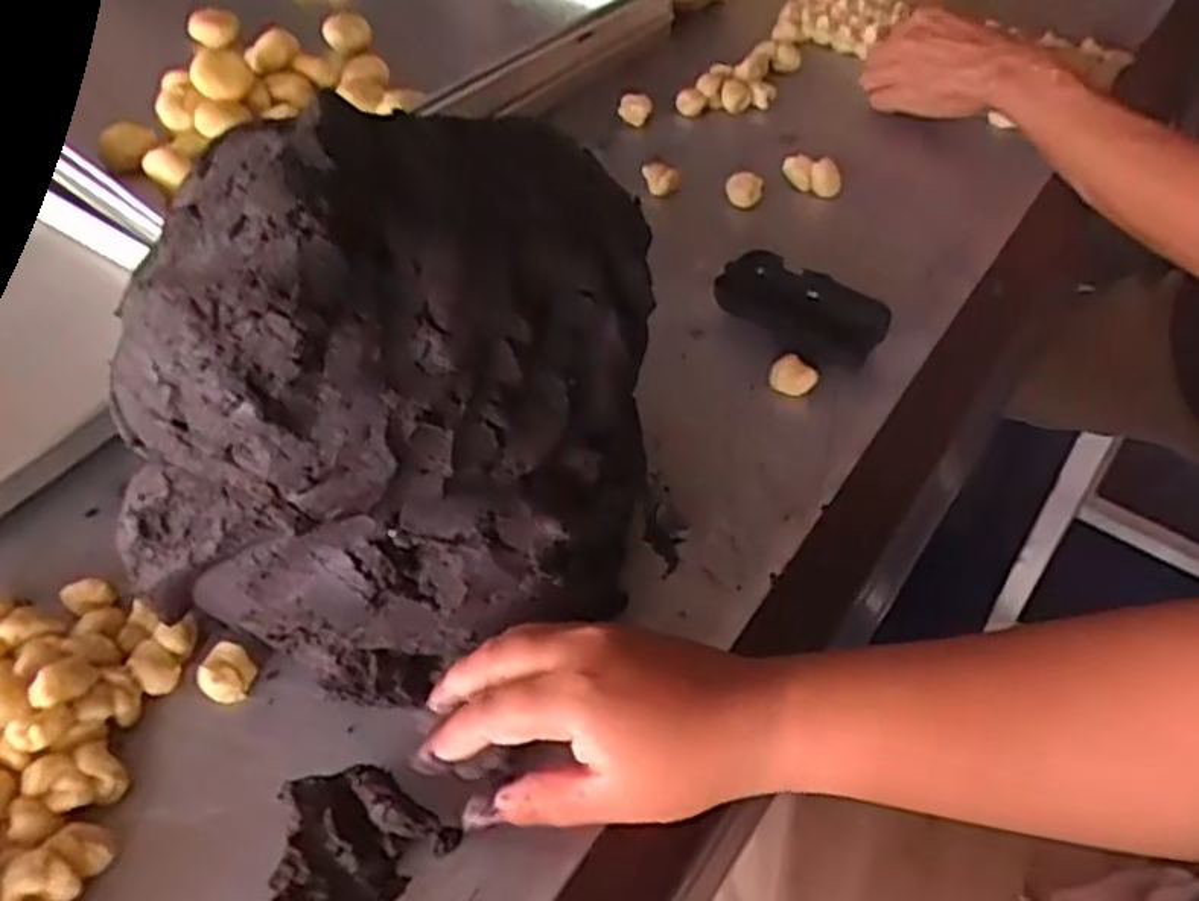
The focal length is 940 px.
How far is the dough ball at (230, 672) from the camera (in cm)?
46.6
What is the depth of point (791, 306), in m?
0.598
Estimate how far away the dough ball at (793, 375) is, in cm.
58.2
